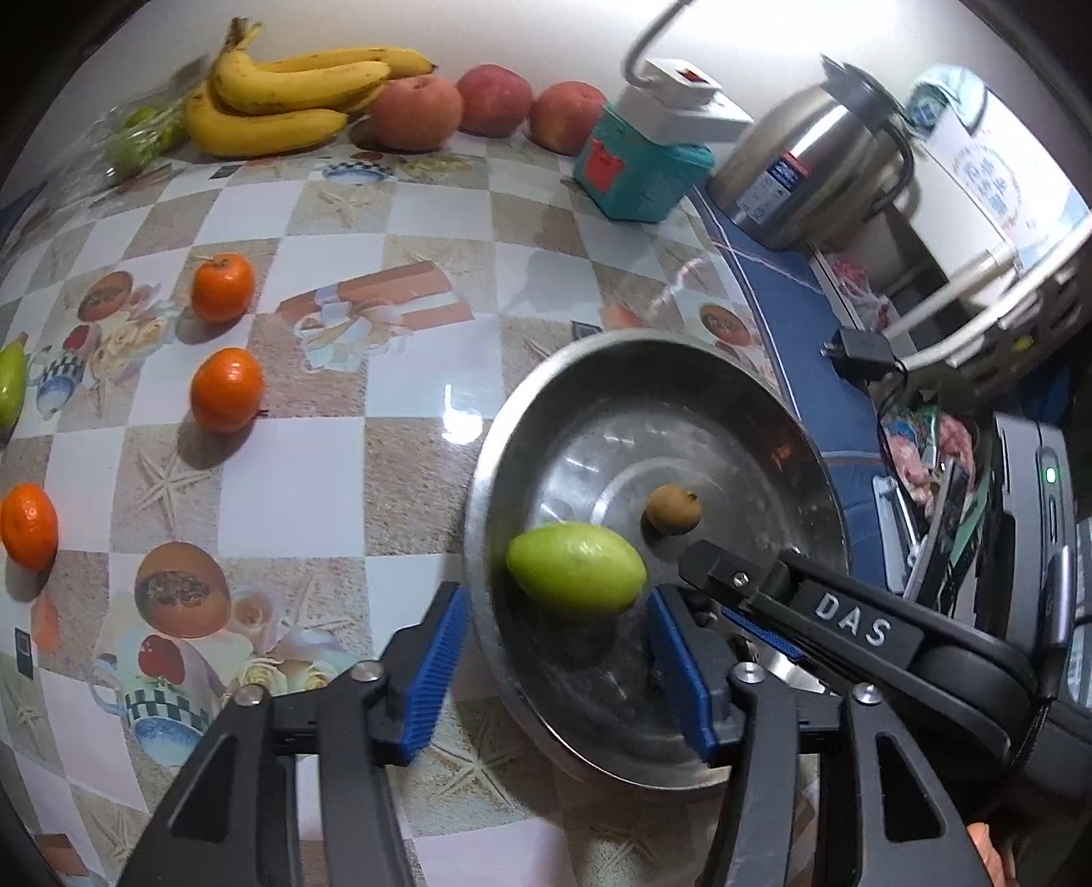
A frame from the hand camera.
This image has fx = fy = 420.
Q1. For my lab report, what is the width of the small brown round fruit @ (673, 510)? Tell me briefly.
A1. That'd be about 2.7 cm.

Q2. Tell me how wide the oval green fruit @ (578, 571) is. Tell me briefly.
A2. Somewhere near 4.9 cm.

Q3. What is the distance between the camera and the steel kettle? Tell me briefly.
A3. The steel kettle sits about 30.8 cm away.

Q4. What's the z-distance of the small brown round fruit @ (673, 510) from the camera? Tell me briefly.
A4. Estimated at 19.4 cm.

